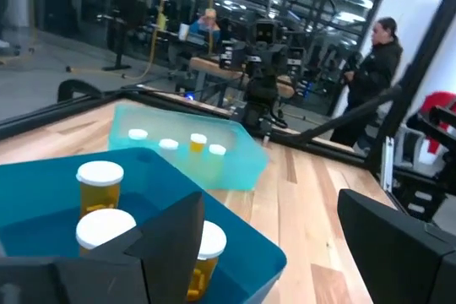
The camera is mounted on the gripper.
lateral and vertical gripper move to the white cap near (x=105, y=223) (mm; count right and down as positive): (-131, 80)
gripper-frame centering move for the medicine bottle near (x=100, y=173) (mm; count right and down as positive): (-170, 67)
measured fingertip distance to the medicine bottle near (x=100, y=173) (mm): 256
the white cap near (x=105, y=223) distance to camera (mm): 235
